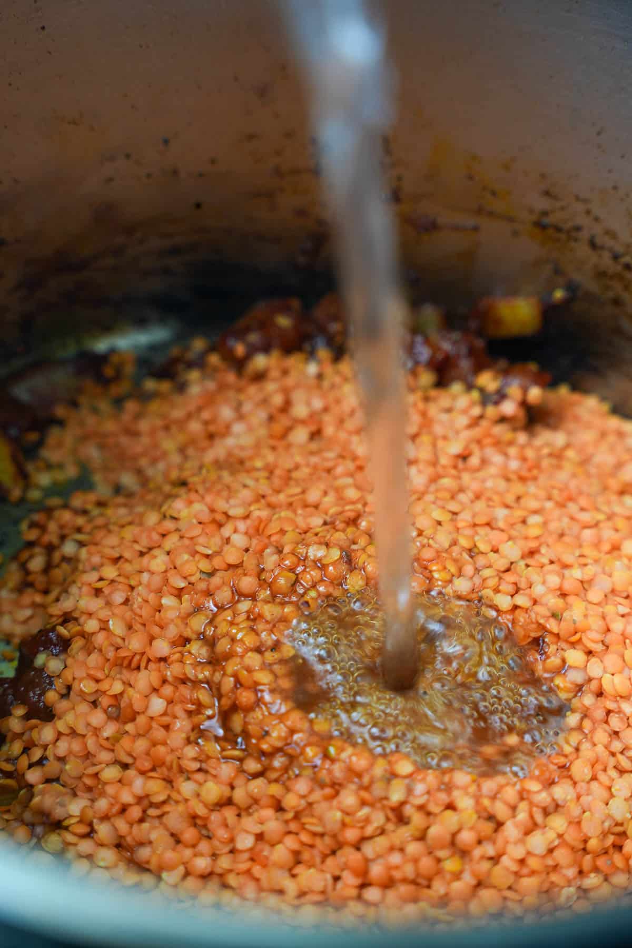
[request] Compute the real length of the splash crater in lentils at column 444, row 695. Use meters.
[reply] It's about 0.053 meters long.
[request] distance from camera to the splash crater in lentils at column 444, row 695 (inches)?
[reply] I'd say 9.0 inches.
